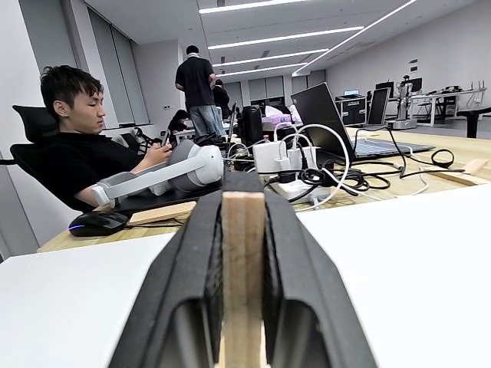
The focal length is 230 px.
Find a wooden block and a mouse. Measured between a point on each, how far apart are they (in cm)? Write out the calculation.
Wooden block: at (167, 212), depth ≈ 42.5 cm
Mouse: at (97, 222), depth ≈ 41.3 cm
Offset across the image ≈ 12.0 cm
Depth offset = 42.5 − 41.3 = 1.2 cm
Straight-line distance = √(offset across the image² + depth offset²) = √(12.0² + 1.2²) = 12.1 cm
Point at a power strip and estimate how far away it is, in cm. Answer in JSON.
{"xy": [288, 191], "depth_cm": 43.6}
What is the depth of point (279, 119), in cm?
109.9
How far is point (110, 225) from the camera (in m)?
0.412
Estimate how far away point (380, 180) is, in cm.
50.8
